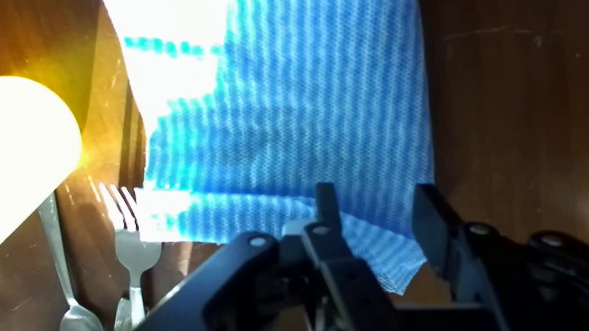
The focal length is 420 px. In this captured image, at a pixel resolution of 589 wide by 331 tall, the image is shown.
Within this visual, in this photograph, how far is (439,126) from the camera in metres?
0.206

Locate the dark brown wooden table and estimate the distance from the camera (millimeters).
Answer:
[509, 97], 199 millimeters

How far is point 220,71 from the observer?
0.190 metres

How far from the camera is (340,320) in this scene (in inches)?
3.34

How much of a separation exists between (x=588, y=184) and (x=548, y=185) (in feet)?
0.064

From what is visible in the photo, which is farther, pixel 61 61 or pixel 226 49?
pixel 61 61

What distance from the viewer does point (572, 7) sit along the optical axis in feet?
0.600

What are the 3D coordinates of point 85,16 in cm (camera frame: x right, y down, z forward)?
(-9.9, -7.1, 20.1)

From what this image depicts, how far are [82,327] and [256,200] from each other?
0.525ft

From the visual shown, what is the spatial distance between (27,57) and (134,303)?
0.151 m

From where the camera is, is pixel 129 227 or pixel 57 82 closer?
pixel 57 82

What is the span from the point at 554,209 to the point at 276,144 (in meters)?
0.150

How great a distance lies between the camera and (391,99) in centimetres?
19.0

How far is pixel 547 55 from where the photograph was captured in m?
0.191

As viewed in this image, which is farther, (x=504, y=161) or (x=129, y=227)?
(x=129, y=227)

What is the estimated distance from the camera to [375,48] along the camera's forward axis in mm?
182

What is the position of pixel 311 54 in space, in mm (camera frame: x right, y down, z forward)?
(8, -49, 185)

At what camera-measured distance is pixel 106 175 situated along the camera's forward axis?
0.232m
